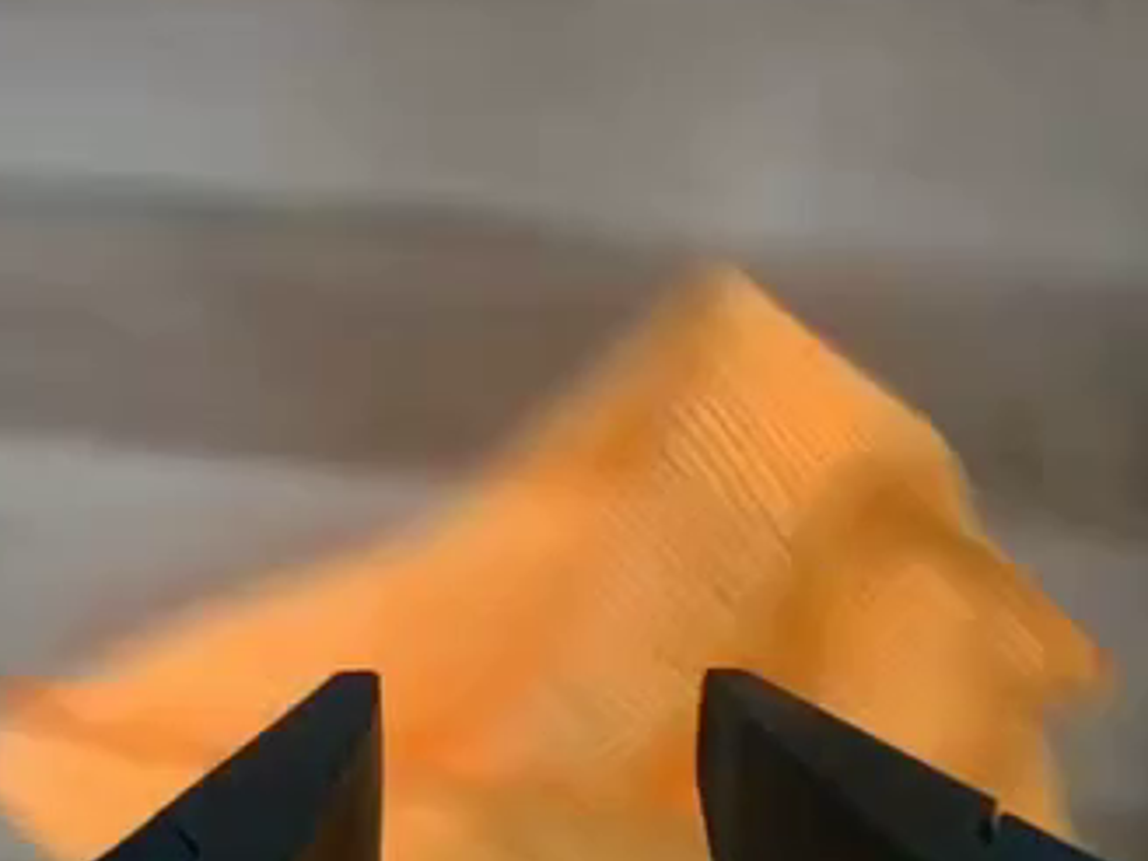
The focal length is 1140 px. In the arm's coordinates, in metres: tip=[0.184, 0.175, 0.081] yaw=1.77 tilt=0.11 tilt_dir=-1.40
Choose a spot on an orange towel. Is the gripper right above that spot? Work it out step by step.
Orange towel: at (719, 523)
Where the gripper would land: (569, 471)
Error right in the image ≈ 0.024 m
Error up in the image ≈ -0.006 m
Image right, in the arm's axes = (cos(yaw), sin(yaw)) = (cos(1.77), sin(1.77)) = (-0.198, 0.980)
Image up, in the arm's axes = (-sin(yaw), cos(yaw)) = (-0.980, -0.198)
Move = error right × image right + error up × image up = 0.024 × (-0.198, 0.980) + (-0.006) × (-0.980, -0.198) = (0.001, 0.025) m
Goal = tip + move = (0.184, 0.175) + (0.001, 0.025) = (0.185, 0.200) m
Length of the move = √(0.001² + 0.025²) = 0.025 m
Lined up (within 0.02 m)? 0.025 ≥ 0.02, so no
